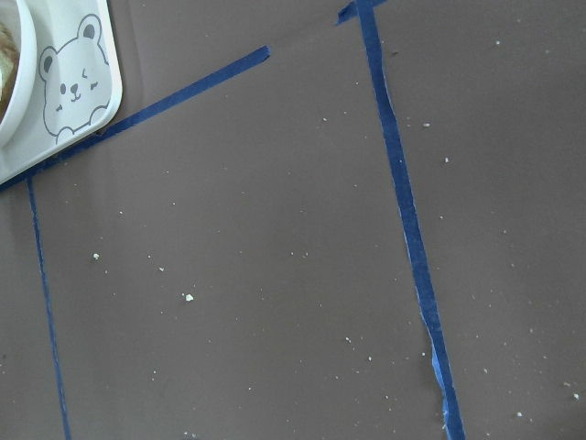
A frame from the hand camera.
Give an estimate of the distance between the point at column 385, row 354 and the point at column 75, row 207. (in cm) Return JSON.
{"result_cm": 33}
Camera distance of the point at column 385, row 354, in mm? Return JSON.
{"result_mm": 264}
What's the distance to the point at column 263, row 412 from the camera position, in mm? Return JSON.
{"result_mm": 313}
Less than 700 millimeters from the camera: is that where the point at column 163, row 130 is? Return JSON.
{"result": true}
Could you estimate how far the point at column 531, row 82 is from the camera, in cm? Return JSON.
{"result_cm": 22}
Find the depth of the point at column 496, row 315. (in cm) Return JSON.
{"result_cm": 23}
